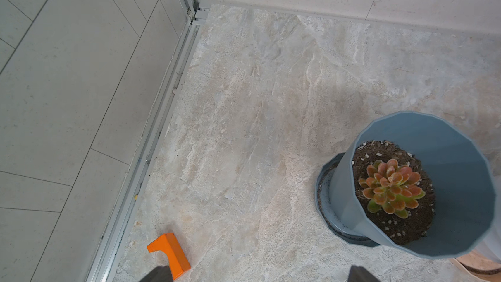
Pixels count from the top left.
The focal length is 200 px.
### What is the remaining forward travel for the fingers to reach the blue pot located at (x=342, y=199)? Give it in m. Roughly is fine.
About 0.12 meters

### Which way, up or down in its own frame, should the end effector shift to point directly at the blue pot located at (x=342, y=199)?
Down

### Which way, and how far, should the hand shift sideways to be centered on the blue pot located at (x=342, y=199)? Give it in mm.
95 millimeters to the right

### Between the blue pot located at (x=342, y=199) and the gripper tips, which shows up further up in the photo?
The blue pot located at (x=342, y=199)

